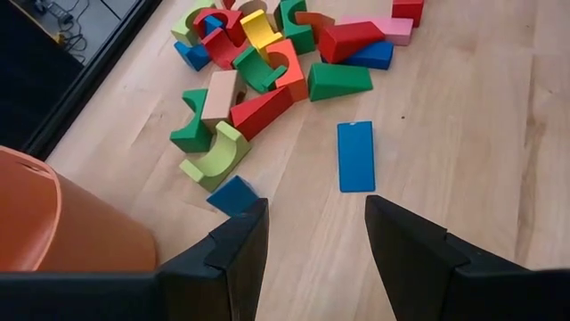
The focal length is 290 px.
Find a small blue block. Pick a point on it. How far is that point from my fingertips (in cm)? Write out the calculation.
Where the fingertips would meet: pixel (314, 213), depth ≈ 11.0 cm
Small blue block: pixel (357, 179), depth ≈ 24.7 cm
Forward = object depth − fingertip depth = 24.7 − 11.0 = 13.7 cm
Right of the fingertips ≈ 5.0 cm
Down from the fingertips ≈ -0.5 cm
Straight-line distance = √(forward² + right² + down²) = √(13.7² + 5.0² + (-0.5)²) = 14.6 cm
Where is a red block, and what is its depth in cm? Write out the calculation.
Position in the image: (345, 38)
Edge pixels: (319, 51), (373, 23)
Size in pixels = √((373 − 319)² + (51 − 23)²) = 61 px
Physical size ≈ 6.4 cm
Depth = focal length × physical size / size in pixels = 290 × 6.4 / 61 = 30.4 cm
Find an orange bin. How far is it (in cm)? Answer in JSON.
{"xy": [66, 233], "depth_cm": 16.3}
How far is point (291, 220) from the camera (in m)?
0.250
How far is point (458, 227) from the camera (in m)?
0.218
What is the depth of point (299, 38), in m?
0.313
